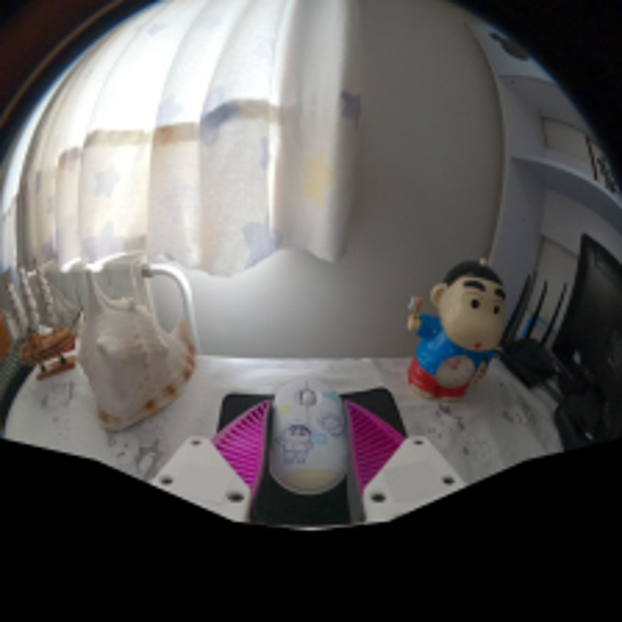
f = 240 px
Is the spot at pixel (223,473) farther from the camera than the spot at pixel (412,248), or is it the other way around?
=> spot at pixel (412,248)
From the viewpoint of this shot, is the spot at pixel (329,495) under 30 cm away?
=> Yes
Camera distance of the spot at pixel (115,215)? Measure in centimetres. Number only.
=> 41
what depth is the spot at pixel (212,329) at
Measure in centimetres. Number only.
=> 68
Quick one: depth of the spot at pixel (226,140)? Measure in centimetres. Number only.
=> 31
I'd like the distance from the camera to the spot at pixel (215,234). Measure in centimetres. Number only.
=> 39
